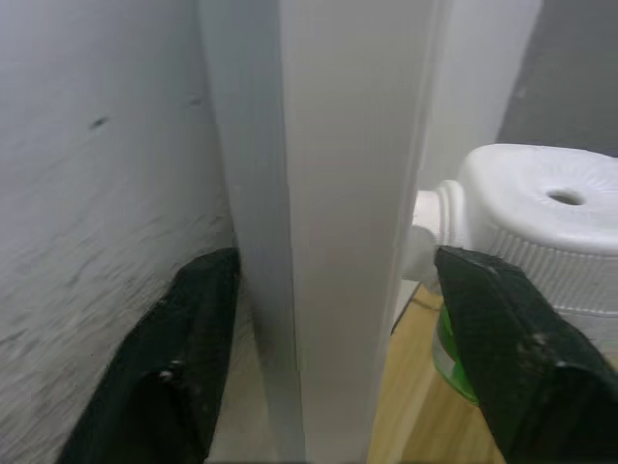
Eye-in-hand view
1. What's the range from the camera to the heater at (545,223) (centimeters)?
Roughly 8.7 centimeters.
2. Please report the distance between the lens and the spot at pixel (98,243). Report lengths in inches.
Roughly 2.9 inches.
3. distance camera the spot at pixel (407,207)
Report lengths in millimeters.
Roughly 71 millimeters.
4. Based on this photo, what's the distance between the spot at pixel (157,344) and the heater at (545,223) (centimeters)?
Roughly 8.5 centimeters.
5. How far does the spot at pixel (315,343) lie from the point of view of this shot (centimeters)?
Roughly 8.9 centimeters.
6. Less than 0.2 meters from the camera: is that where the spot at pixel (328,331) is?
Yep.
